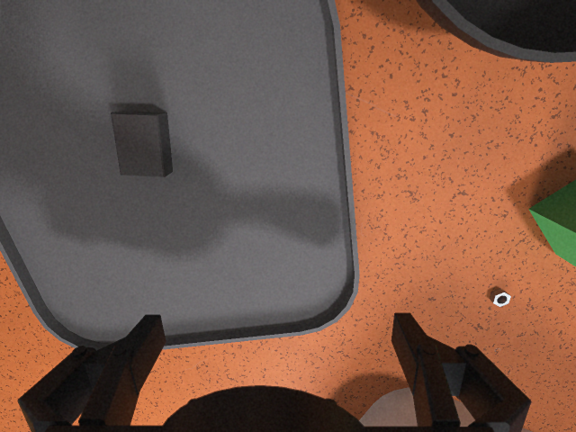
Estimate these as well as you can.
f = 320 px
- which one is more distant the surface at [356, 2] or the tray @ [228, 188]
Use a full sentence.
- Seen from the camera, of the surface at [356, 2] and the tray @ [228, 188] the further one is the tray @ [228, 188].
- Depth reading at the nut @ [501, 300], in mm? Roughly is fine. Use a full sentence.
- Seen from the camera, the nut @ [501, 300] lies at a depth of 206 millimetres.
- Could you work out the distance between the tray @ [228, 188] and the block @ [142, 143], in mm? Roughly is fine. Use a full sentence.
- Measured point to point, the tray @ [228, 188] and the block @ [142, 143] are 49 millimetres apart.
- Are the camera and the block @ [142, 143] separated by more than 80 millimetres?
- Yes
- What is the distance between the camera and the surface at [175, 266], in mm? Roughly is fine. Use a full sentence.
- The distance from the camera to the surface at [175, 266] is 201 millimetres.
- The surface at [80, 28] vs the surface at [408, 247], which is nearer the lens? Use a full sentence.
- Looking at the surface at [80, 28] and the surface at [408, 247], the camera sits closer to the surface at [80, 28].
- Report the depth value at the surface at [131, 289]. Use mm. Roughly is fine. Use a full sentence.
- The picture puts the surface at [131, 289] at a depth of 208 millimetres.
